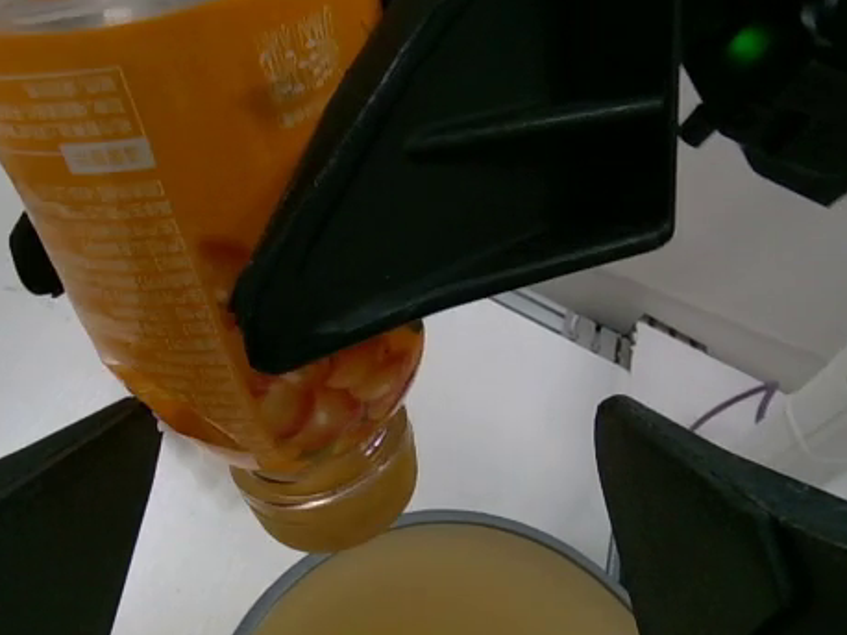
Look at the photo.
- the bottle at pixel (148, 84) lateral offset (cm; positive means right): -2
